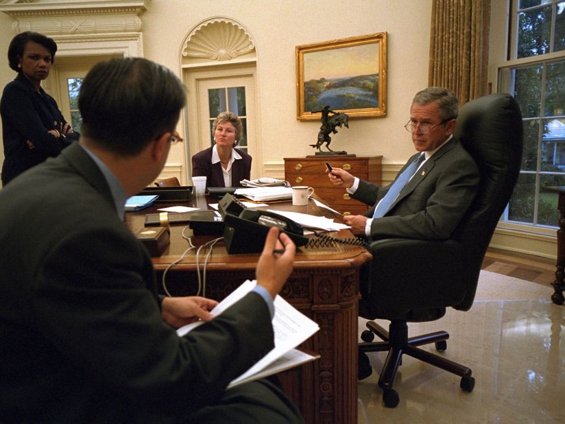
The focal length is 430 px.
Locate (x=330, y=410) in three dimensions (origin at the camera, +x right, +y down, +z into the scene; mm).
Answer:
(159, 656, 1410)

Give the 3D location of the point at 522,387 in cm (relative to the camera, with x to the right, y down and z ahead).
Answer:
(114, 83, 206)

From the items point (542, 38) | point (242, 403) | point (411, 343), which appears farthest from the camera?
point (542, 38)

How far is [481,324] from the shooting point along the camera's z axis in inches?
109

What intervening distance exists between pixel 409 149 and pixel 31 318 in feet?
15.3

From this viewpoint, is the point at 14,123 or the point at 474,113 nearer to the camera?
the point at 474,113

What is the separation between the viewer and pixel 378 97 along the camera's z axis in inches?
191

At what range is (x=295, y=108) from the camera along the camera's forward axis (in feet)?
17.3

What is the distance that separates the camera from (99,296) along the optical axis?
0.66m

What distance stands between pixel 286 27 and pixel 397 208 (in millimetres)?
3840

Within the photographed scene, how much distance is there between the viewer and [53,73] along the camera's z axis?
18.4 ft

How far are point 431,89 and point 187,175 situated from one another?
13.8 feet

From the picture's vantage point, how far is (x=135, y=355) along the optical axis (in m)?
0.69

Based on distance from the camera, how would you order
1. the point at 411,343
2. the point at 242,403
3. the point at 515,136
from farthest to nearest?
the point at 411,343
the point at 515,136
the point at 242,403

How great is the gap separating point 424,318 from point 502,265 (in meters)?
2.53

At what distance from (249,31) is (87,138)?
4.92 meters

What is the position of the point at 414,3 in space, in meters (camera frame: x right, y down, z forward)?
(1.42, -2.25, 4.63)

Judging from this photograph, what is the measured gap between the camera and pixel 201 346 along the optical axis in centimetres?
77

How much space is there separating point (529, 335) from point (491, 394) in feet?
2.64

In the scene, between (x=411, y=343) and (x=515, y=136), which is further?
(x=411, y=343)

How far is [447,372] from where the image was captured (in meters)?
2.23

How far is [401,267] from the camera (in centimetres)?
177

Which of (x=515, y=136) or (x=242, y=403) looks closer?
(x=242, y=403)
